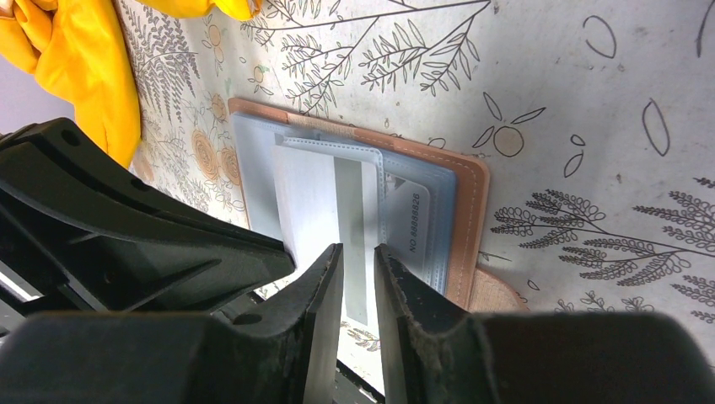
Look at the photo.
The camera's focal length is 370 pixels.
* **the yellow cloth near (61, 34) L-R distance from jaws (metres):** left 0.295
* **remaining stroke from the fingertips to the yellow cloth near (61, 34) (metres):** 0.276
